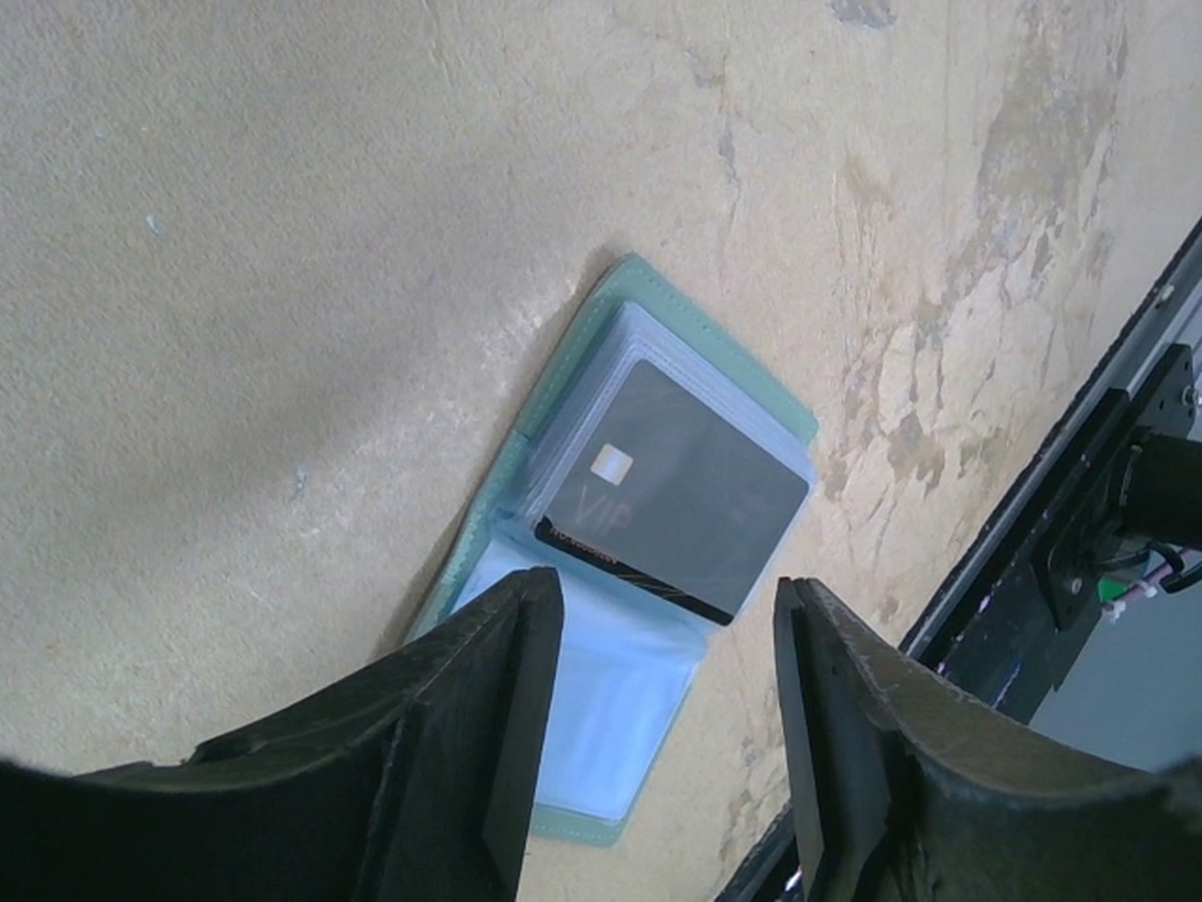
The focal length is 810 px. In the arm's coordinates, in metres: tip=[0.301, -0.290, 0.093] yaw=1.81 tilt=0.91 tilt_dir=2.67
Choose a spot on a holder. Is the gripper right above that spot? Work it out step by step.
Holder: pixel (605, 698)
Going straight down, the gripper lands at: (471, 500)
Error right in the picture ≈ 0.038 m
Error up in the picture ≈ -0.068 m
Picture right, in the arm's axes = (cos(yaw), sin(yaw)) = (cos(1.81), sin(1.81)) = (-0.237, 0.972)
Picture up, in the arm's axes = (-sin(yaw), cos(yaw)) = (-0.972, -0.237)
Move = error right * picture right + error up * picture up = 0.038 * (-0.237, 0.972) + (-0.068) * (-0.972, -0.237) = (0.057, 0.053) m
New position = tip + move = (0.301, -0.290) + (0.057, 0.053) = (0.358, -0.237) m
Length of the move = sqrt(0.057^2 + 0.053^2) = 0.078 m
Lined up (within 0.02 m)? 0.078 >= 0.02, so no
